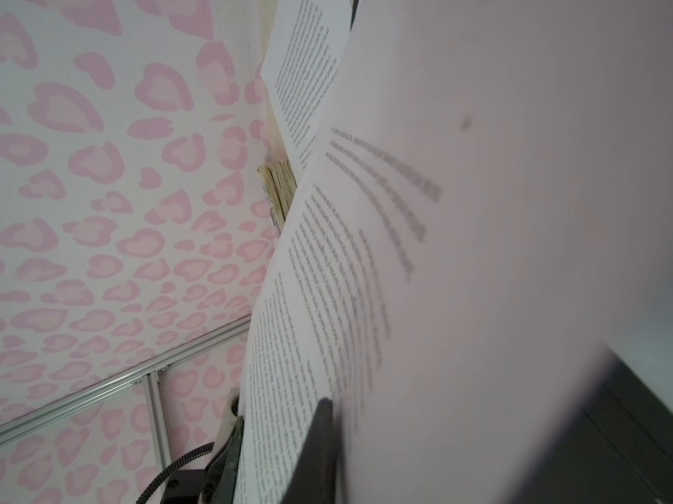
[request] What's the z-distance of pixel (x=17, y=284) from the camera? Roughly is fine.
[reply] 0.46 metres
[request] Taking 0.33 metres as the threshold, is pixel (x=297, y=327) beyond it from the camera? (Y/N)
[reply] N
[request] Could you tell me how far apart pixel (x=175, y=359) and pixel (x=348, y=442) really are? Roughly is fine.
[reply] 0.85 metres
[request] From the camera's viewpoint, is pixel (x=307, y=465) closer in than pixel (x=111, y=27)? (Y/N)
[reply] Y
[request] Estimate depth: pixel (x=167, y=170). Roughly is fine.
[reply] 0.44 metres
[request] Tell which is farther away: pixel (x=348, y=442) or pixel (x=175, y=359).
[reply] pixel (x=175, y=359)
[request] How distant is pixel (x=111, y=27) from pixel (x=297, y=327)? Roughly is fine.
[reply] 0.38 metres
